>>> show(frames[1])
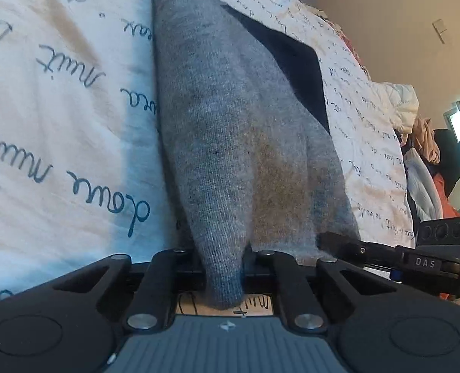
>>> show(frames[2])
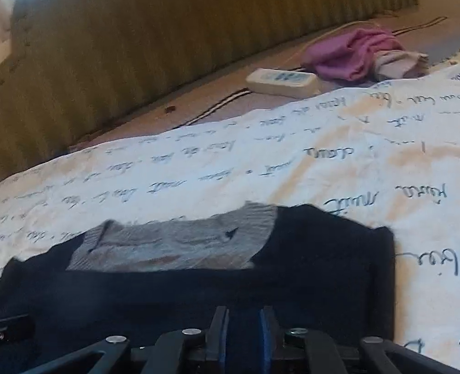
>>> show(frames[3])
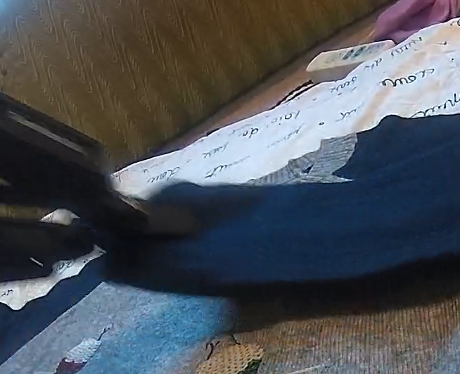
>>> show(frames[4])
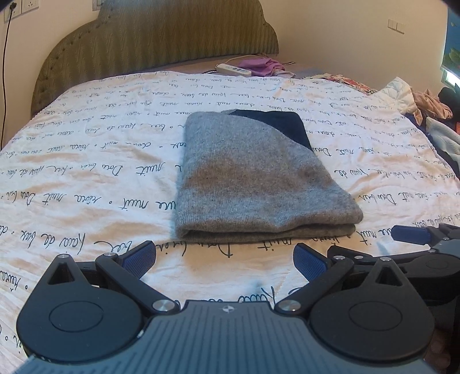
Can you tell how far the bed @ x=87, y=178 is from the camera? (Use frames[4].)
253 mm
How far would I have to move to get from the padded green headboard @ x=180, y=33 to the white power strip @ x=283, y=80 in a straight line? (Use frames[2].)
464 mm
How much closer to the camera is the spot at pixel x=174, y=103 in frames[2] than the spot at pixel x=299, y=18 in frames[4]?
549 mm
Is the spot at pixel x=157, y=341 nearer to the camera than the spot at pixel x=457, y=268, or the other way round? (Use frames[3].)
The spot at pixel x=457, y=268
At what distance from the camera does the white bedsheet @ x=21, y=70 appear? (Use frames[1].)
106 mm
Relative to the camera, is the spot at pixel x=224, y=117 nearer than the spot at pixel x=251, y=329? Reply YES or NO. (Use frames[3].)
NO
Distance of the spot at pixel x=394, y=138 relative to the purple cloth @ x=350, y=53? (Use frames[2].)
414 mm
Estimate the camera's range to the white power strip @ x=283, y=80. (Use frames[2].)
661 mm
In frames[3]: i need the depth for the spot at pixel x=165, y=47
1110 mm
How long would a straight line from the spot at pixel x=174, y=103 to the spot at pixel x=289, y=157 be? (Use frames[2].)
647 mm
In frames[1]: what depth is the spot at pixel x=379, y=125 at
643 mm
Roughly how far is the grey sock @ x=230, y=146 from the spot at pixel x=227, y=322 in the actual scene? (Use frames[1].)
85 mm
